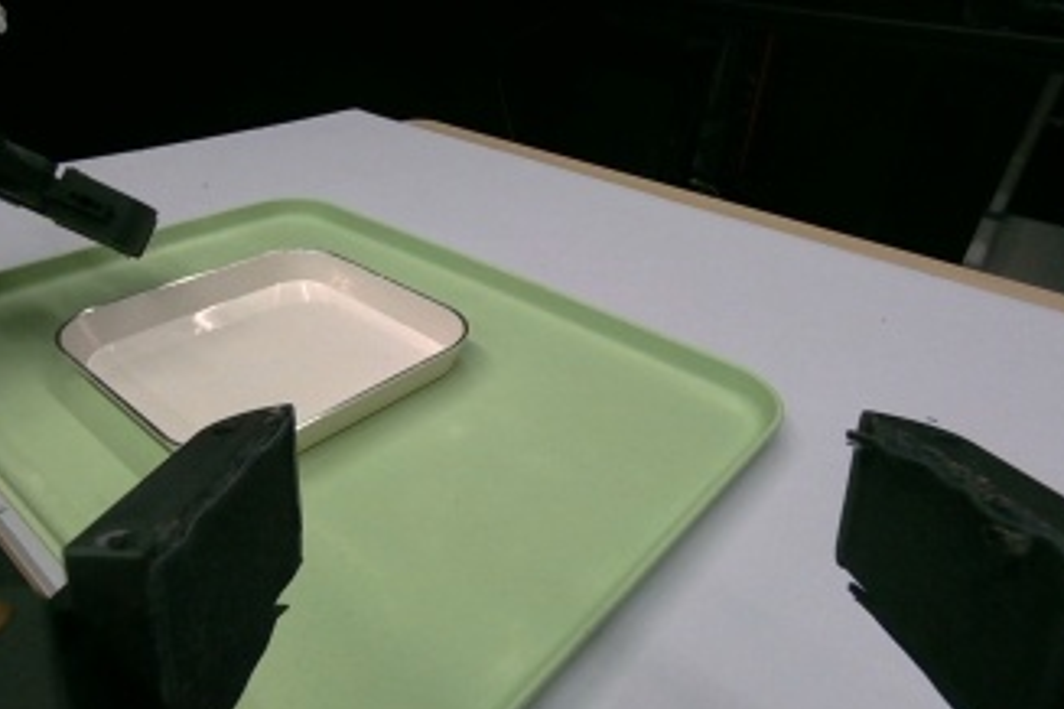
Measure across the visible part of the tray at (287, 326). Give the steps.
Actual size: about 15.5 cm
Opposite edges: (119, 402), (436, 302)
Apparent size = sqrt((436 - 119)^2 + (402 - 302)^2) = 332 px
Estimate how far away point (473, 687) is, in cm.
20.5
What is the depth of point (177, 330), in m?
0.368
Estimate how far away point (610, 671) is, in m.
0.216
